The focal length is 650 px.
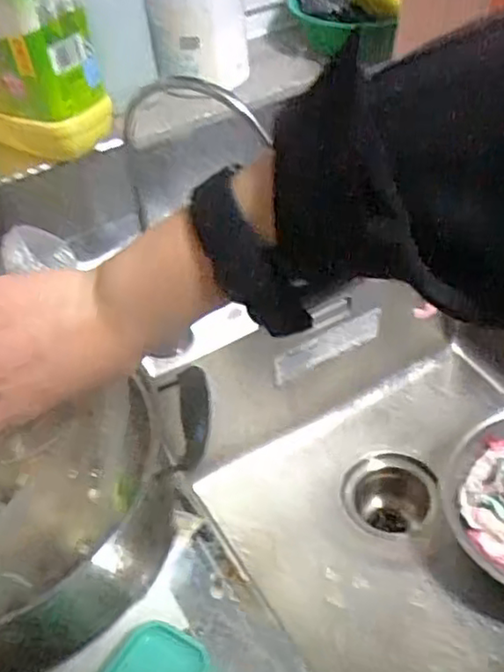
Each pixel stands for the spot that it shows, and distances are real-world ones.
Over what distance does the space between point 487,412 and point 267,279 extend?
0.594 m

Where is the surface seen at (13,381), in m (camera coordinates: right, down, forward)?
(-0.119, 0.023, 0.331)

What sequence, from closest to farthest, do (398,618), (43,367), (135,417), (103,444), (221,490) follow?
(43,367), (103,444), (135,417), (398,618), (221,490)

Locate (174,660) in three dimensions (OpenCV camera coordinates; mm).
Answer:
(-52, 221, 437)

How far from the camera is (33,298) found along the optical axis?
32.6 centimetres

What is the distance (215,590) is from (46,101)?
1.305ft

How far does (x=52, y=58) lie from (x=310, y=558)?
526 mm

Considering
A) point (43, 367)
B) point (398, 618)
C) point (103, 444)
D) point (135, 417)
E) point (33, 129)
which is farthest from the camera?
point (398, 618)

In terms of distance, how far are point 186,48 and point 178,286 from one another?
1.272ft

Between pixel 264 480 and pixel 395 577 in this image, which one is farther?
pixel 264 480

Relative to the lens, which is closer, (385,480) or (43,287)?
(43,287)

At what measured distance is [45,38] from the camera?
19.29 inches

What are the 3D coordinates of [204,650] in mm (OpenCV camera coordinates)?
(-32, 217, 442)

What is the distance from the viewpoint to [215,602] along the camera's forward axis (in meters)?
0.469

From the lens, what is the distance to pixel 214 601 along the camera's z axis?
0.470 meters

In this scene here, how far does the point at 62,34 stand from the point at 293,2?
0.973ft

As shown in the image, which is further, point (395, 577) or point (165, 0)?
point (395, 577)

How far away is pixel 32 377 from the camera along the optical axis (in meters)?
0.331

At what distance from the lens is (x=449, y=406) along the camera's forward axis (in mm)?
811

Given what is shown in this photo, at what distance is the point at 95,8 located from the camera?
0.574 meters

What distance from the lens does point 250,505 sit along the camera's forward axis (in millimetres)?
730

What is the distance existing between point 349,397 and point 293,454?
3.99 inches

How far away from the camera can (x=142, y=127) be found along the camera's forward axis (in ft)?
1.971
